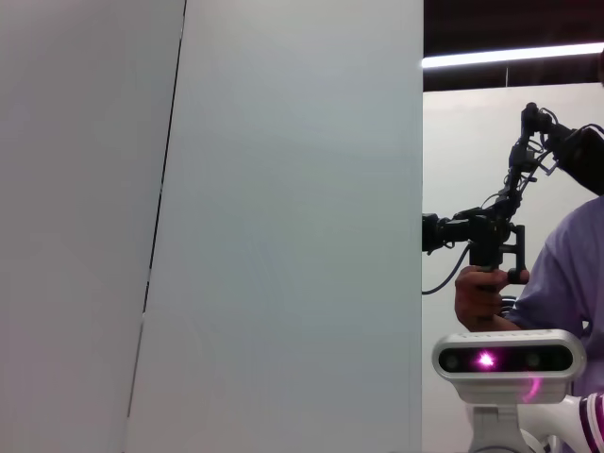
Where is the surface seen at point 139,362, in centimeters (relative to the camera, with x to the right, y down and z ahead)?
(-22.2, 19.1, 82.2)

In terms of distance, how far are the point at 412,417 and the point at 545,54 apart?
2.986 meters

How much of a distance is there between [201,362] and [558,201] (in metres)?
2.115

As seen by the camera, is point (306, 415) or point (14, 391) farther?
point (306, 415)

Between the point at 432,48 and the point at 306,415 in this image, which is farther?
the point at 432,48

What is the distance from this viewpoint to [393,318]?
801mm

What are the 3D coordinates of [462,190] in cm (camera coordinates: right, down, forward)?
(80.6, -18.7, 277.7)

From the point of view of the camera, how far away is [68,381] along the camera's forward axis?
2.174ft

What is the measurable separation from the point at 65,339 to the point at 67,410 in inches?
3.26

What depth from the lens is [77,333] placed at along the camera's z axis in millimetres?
677

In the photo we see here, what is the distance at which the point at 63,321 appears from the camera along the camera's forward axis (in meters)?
0.648

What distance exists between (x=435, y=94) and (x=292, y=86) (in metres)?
2.210

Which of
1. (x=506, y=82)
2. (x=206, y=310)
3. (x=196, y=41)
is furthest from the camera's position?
(x=506, y=82)

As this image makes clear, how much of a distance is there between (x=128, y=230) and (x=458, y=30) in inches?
118.21

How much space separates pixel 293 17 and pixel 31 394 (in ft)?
2.242

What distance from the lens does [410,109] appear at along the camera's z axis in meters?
0.884

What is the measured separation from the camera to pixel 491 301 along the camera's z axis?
2.882ft

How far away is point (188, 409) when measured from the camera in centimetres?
79.7

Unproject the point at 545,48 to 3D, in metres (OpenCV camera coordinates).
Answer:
(1.383, -0.998, 3.206)

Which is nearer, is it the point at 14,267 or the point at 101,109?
the point at 14,267

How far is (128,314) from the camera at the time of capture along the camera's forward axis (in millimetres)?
800

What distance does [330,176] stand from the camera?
867mm

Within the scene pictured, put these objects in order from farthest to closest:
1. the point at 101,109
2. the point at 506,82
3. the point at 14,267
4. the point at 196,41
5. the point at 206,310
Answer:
the point at 506,82 → the point at 196,41 → the point at 206,310 → the point at 101,109 → the point at 14,267
